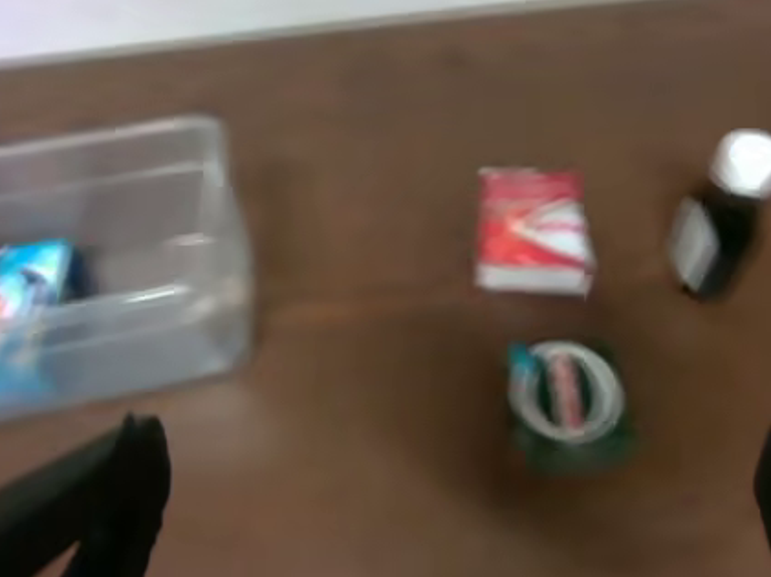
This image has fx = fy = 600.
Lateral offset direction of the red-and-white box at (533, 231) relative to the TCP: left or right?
Pretty sure it's right.
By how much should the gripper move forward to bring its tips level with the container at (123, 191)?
I'd say 0.273 m.
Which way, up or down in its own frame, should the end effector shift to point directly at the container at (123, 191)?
In the tool frame, the vertical direction toward the container at (123, 191) is down.
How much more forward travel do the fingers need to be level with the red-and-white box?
Approximately 0.277 m.
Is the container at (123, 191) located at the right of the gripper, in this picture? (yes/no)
no
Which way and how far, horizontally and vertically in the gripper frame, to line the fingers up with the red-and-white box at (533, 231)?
Go 0.044 m to the right and 0.075 m down.
